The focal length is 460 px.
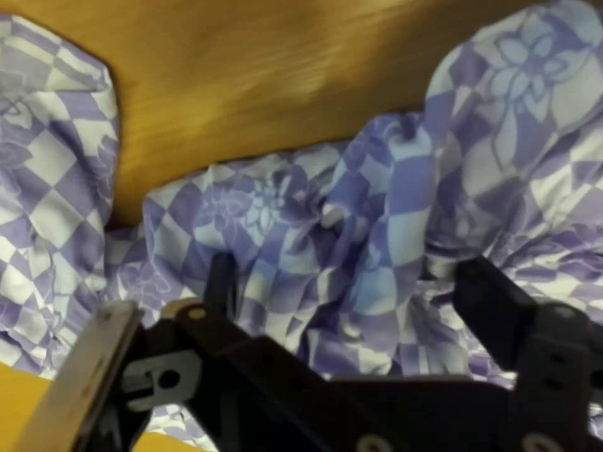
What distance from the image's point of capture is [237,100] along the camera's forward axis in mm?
168

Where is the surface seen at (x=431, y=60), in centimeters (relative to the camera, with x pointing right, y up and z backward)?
(4.4, 5.7, -16.2)

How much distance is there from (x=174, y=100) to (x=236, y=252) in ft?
0.20

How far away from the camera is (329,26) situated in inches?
6.06

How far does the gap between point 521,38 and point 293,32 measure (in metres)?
0.07

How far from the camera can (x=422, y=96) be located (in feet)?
0.56

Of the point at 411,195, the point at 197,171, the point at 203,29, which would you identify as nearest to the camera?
the point at 411,195

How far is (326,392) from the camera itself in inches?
3.21

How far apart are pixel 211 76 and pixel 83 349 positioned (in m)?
0.10

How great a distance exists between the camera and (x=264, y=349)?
0.09 metres

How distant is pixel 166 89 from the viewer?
0.542 ft

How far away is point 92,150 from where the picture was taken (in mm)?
171

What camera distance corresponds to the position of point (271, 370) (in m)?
0.09

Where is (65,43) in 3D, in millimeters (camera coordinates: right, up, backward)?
(-81, 63, -152)

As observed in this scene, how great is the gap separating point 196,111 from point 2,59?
69mm

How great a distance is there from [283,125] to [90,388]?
0.389 ft

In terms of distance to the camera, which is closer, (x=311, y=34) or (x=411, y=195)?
(x=411, y=195)

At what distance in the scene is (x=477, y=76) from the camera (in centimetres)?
12.9

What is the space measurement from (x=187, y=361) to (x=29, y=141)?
111 millimetres

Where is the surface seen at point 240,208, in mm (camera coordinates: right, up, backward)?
(-21, 6, -156)

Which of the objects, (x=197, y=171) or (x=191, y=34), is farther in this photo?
(x=197, y=171)

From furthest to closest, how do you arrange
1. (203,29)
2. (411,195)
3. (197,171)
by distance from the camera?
(197,171) → (203,29) → (411,195)

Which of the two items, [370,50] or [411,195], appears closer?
[411,195]
